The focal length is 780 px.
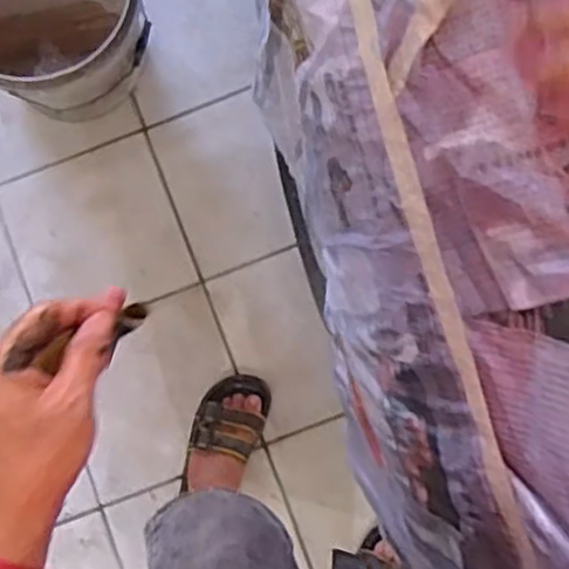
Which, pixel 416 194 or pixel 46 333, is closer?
pixel 46 333

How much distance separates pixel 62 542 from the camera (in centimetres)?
134.2

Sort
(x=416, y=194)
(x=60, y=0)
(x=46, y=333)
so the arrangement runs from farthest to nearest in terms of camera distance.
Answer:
1. (x=60, y=0)
2. (x=416, y=194)
3. (x=46, y=333)

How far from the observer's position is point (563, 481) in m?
0.496

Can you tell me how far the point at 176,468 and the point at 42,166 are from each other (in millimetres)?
577

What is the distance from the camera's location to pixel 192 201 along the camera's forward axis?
1.368 m

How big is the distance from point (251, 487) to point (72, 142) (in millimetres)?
675

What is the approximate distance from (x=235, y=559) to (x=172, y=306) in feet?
2.135

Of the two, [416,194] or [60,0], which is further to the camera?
[60,0]

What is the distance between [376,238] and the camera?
588mm

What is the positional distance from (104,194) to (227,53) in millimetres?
337

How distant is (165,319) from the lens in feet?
4.467

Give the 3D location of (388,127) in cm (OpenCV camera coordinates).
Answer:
(7.0, -10.8, 53.4)

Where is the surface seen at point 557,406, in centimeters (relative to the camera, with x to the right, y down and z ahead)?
(16.1, 7.1, 49.3)

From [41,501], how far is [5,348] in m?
0.087

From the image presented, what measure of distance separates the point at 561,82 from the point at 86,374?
0.305 meters

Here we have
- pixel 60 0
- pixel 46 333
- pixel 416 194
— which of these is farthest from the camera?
pixel 60 0

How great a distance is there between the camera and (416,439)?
0.641m

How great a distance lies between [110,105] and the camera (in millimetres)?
1347

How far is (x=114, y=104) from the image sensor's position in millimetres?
1354

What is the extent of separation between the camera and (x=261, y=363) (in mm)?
1375

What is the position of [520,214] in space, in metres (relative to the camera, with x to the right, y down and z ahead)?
(0.137, -0.042, 0.471)
